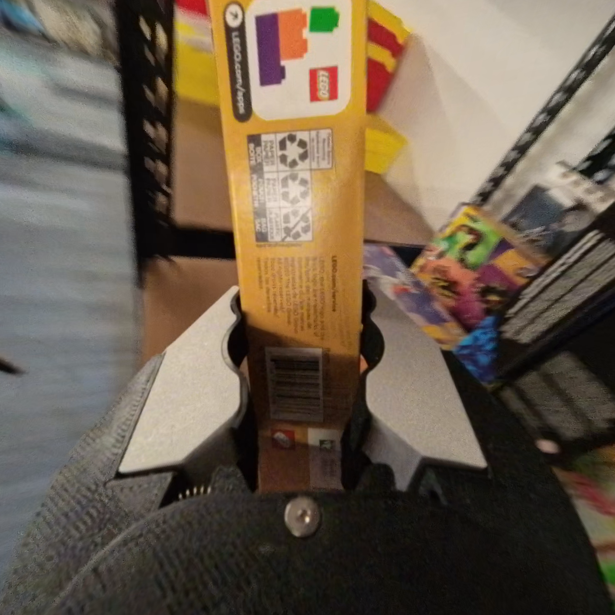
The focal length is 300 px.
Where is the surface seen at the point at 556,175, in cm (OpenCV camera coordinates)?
(30.9, -16.3, 37.0)

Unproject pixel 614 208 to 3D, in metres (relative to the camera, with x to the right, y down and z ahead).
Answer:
(0.211, -0.068, 0.205)

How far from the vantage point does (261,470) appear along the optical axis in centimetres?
12.8

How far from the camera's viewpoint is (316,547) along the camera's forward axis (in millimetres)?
46

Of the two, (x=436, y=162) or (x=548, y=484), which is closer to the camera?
(x=548, y=484)

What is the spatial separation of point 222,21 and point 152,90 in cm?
19.0

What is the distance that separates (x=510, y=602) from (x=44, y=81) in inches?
190.44

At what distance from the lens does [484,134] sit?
1.967 feet

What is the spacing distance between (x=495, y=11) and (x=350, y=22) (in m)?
0.788

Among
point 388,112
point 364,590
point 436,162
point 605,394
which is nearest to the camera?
point 364,590

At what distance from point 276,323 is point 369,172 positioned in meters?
0.836

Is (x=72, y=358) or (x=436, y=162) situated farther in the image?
(x=72, y=358)

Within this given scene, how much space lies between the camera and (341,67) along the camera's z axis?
0.082 m

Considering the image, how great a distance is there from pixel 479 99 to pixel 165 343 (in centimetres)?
74.6

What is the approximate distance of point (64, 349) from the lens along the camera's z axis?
139.3 centimetres

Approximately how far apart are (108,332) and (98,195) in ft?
4.218

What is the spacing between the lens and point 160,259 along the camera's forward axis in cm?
33.7

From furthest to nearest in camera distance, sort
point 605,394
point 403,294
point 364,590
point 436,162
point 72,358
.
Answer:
point 72,358 > point 436,162 > point 403,294 > point 605,394 > point 364,590

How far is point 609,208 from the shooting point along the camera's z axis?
0.207 m

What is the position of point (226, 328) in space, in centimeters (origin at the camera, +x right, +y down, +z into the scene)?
(-2.8, 0.7, 10.1)

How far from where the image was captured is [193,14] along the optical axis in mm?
929

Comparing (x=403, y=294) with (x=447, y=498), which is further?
(x=403, y=294)

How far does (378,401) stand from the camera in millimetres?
75
